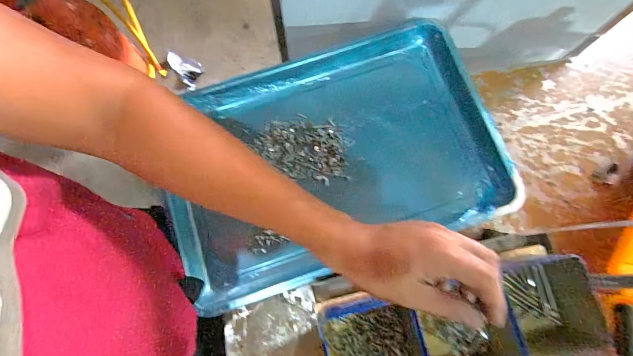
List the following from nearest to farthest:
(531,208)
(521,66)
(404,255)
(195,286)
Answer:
(404,255)
(195,286)
(531,208)
(521,66)

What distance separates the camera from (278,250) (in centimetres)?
59.7

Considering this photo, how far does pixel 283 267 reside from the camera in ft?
1.938

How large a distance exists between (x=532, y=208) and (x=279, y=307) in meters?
0.490

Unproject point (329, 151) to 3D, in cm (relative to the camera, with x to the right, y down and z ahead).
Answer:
(2.4, -5.1, 63.6)

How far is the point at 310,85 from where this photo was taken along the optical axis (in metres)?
0.675

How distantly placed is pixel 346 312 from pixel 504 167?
0.369m

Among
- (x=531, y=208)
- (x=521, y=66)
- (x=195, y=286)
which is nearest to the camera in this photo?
(x=195, y=286)

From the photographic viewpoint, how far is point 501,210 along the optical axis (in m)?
0.553

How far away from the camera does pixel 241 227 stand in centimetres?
60.2

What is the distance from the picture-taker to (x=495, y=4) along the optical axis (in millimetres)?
597

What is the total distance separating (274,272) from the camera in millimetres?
589

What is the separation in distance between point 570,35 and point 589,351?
58.0 cm

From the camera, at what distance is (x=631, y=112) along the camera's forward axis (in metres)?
0.657

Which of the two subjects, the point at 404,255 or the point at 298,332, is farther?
the point at 298,332

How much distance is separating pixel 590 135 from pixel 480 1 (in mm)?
335

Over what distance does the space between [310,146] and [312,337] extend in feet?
1.105

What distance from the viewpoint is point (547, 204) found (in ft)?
2.021

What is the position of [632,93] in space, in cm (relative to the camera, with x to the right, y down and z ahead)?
(62.7, -16.7, 66.3)

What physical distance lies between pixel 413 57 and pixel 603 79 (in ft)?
1.282

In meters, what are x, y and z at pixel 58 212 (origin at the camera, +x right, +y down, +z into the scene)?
(-0.225, 0.030, 0.291)

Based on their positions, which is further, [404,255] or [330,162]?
[330,162]

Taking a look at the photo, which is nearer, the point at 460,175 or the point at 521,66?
the point at 460,175
